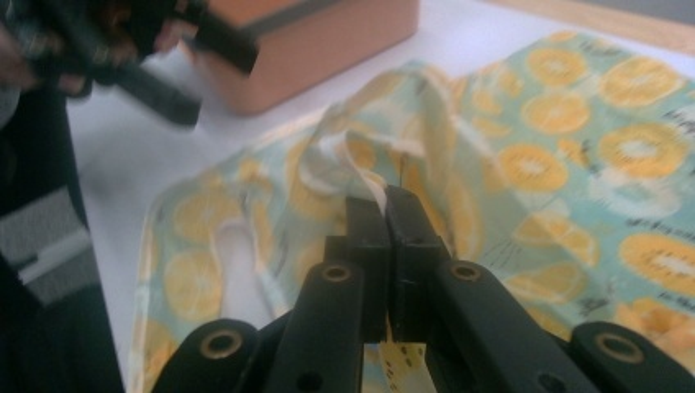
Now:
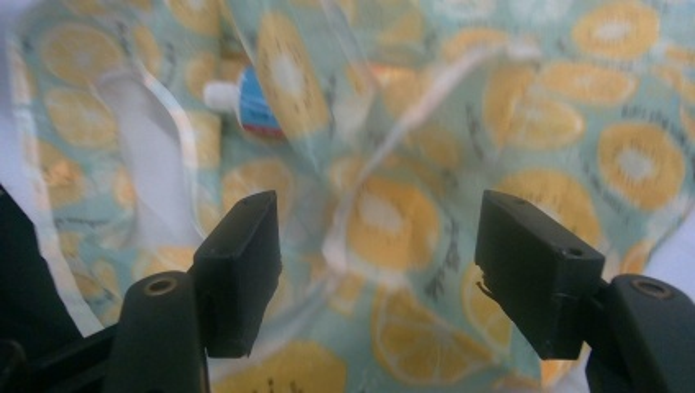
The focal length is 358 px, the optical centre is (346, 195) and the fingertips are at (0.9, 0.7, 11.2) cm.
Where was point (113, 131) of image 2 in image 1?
[220, 300]
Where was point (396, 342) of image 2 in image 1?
out of view
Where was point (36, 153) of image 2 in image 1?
[144, 336]
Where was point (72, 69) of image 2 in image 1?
[198, 224]
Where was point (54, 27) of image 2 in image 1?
[187, 195]
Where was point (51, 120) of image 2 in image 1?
[165, 292]
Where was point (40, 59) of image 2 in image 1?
[169, 224]
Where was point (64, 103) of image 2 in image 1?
[181, 270]
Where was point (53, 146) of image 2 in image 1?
[161, 325]
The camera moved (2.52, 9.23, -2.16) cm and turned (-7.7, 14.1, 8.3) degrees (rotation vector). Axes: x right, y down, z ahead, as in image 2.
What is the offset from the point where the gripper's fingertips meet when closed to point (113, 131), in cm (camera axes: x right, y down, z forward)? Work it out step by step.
Same point in image 1: (220, 300)
Lens distortion: small
With the camera's turn undone = (220, 300) rotated by (7.7, -14.1, -8.3) degrees = (132, 284)
Shift in y = 284 - 131 = 153 px
Pixels from centre = 284 - 195 = 89 px
Depth = (focal length * move down - pixels from centre * move ahead) / shift = (358 * 9.23 - 89 * (-2.16)) / 153 = (3304.34 - (-192.24)) / 153 = 3496.58 / 153 = 22.9 cm
Right of the camera: about -15.1 cm
Down from the camera: about -4.1 cm
From the fingertips = (right, down, depth) - fingertips = (-15.1, -4.1, 22.9) - (0.9, 0.7, 11.2) = (-16.0, -4.8, 11.7) cm
Would closing now pinch that exact spot? no
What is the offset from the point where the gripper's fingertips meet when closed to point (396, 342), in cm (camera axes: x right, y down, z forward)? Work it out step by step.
Same point in image 1: out of view, so can't triangulate
Depth by eye: about 15.7 cm
Right of the camera = (x - centre x) * depth / focal length = (396 - 346) * 15.7 / 358 = 2.2 cm
Down from the camera = (y - centre y) * depth / focal length = (342 - 195) * 15.7 / 358 = 6.4 cm
From the fingertips = (right, down, depth) - fingertips = (2.2, 6.4, 15.7) - (0.9, 0.7, 11.2) = (1.3, 5.7, 4.5) cm
Would closing now pinch that exact spot? no
